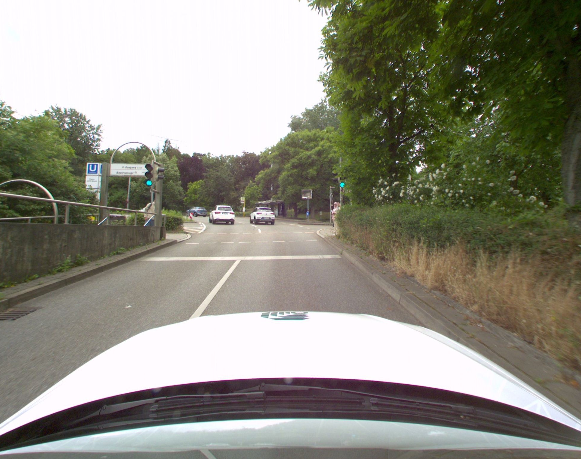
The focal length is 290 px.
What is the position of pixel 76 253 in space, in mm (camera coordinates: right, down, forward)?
(-4891, 528, 6519)

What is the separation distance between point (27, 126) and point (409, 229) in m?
10.7

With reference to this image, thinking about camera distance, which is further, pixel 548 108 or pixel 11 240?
pixel 11 240

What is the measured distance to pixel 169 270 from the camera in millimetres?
6838

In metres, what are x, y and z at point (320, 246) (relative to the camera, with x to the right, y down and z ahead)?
(1.05, 0.58, 10.41)

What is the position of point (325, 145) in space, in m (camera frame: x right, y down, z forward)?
(3.94, -9.37, 32.14)

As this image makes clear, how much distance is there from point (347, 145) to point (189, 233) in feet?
32.3

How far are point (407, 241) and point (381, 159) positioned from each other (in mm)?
4716

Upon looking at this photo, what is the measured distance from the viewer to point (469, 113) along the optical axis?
6.15 metres

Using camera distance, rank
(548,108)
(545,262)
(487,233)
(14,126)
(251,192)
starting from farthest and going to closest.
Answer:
1. (251,192)
2. (14,126)
3. (548,108)
4. (487,233)
5. (545,262)

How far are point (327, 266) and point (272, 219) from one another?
18140 mm

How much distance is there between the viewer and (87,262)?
6.88 metres

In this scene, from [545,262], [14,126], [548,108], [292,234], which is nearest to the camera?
[545,262]

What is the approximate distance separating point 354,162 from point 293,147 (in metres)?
25.4

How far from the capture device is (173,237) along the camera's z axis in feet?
42.9

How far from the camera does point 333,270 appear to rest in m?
6.81

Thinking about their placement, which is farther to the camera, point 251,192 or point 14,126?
point 251,192

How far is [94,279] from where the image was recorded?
19.9 ft

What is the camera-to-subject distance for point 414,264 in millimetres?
5124

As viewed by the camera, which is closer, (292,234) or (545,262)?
(545,262)

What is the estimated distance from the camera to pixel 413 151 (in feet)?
34.8

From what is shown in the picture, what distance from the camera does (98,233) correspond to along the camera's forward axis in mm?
7284

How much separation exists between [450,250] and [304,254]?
5.02 meters
